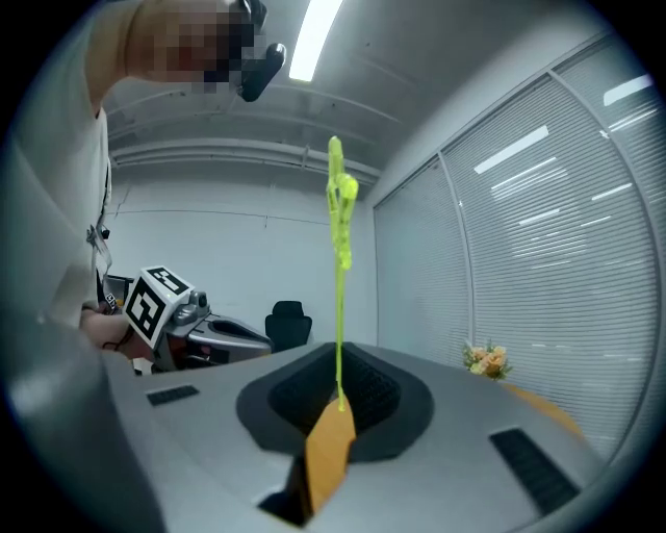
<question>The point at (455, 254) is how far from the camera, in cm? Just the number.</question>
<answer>95</answer>
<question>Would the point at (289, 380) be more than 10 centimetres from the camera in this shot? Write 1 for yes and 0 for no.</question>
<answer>0</answer>
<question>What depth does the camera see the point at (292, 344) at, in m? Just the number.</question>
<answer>1.44</answer>
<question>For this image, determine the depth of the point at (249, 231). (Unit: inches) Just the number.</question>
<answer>67</answer>
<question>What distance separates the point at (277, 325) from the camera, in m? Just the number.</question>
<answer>1.52</answer>
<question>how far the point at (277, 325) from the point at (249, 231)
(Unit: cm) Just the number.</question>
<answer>112</answer>
